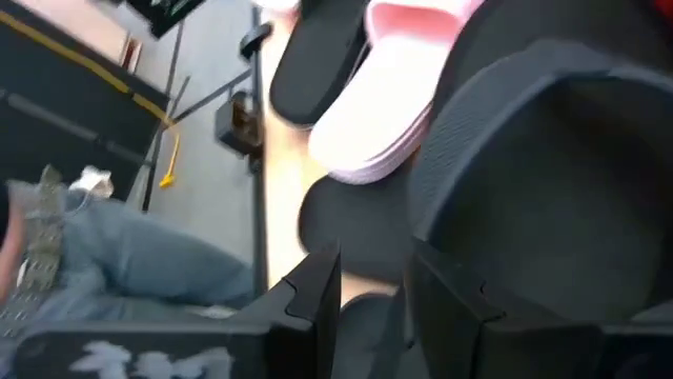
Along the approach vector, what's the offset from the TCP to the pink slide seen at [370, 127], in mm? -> 158 millimeters.
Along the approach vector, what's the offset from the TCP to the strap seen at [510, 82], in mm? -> 33 millimeters.
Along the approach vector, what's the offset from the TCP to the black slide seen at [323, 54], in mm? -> 263 millimeters.
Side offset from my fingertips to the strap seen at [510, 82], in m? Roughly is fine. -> Close to 0.05 meters to the right.
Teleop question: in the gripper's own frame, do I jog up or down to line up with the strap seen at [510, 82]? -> Shift up.
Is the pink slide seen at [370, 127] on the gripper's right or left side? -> Right, I think.
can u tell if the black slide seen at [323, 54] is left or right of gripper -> It's left for the black slide seen at [323, 54].
